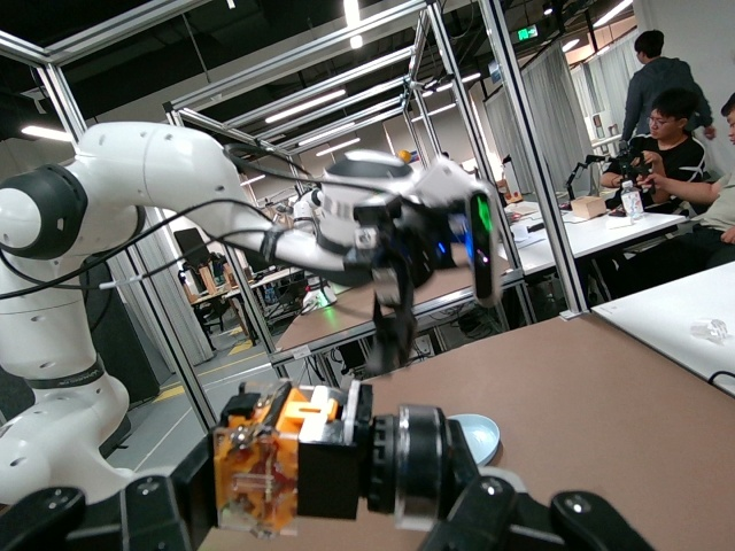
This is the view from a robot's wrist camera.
In terms of distance to the camera, between the point at (36, 263) and the point at (562, 344) the larger belongs to the point at (562, 344).
A string stretched from the point at (117, 223) to the point at (562, 344) would measure 1038 mm.
Of the point at (117, 223) and the point at (411, 490), the lower depth value goes to the point at (411, 490).
